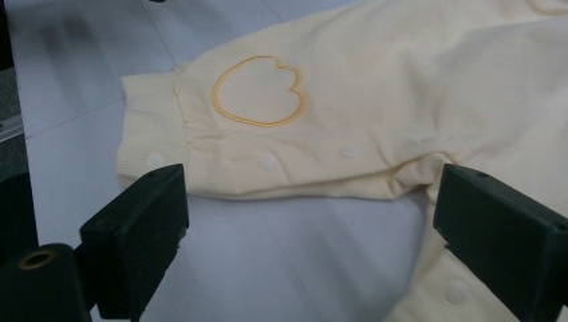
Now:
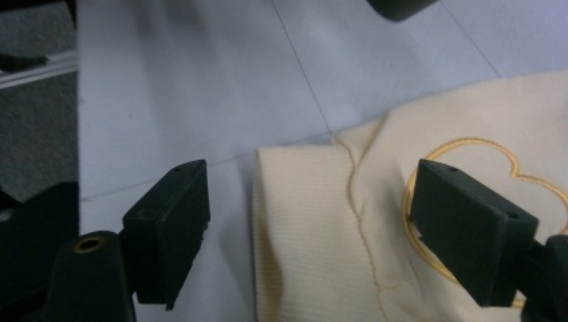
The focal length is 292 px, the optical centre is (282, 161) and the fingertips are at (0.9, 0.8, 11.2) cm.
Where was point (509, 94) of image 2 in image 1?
[282, 31]
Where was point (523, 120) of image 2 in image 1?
[287, 42]
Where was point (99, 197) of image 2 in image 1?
[41, 133]
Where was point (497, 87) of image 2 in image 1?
[273, 28]
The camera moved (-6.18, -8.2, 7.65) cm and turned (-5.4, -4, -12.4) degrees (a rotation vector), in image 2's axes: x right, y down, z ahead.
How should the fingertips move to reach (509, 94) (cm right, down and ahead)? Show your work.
Match in image 1: (282, 31)
Lens distortion: small
Corrected for the turn = (282, 31) rotated by (5.4, 4, 12.4) degrees = (335, 1)
Disparity in x = 335 - 509 = -174 px
Pixels from centre = 335 - 282 = 53 px
Depth = (focal length × move right - pixels from centre × move ahead) / disparity = (292 × (-6.18) - 53 × 7.65) / (-174) = (-1804.56 - 405.45) / (-174) = -2210.01 / (-174) = 12.7 cm
Right of the camera = (x - centre x) × depth / focal length = (509 - 282) × 12.7 / 292 = 9.9 cm
Down from the camera = (y - centre y) × depth / focal length = (94 - 161) × 12.7 / 292 = -2.9 cm
Offset = (right, down, depth) - fingertips = (9.9, -2.9, 12.7) - (0.9, 0.8, 11.2) = (9.0, -3.7, 1.5) cm
Is that point where the fingertips would close? no
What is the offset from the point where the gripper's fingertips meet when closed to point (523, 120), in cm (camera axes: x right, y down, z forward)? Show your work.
Match in image 1: (287, 42)
Lens distortion: small
Corrected for the turn = (287, 42) rotated by (5.4, 4, 12.4) degrees = (338, 14)
Disparity in x = 338 - 523 = -185 px
Pixels from centre = 338 - 282 = 56 px
Depth = (focal length × move right - pixels from centre × move ahead) / disparity = (292 × (-6.18) - 56 × 7.65) / (-185) = (-1804.56 - 428.4) / (-185) = -2232.96 / (-185) = 12.1 cm
Right of the camera = (x - centre x) × depth / focal length = (523 - 282) × 12.1 / 292 = 10.0 cm
Down from the camera = (y - centre y) × depth / focal length = (120 - 161) × 12.1 / 292 = -1.7 cm
Offset = (right, down, depth) - fingertips = (10.0, -1.7, 12.1) - (0.9, 0.8, 11.2) = (9.1, -2.5, 0.9) cm
Is that point where the fingertips would close? no
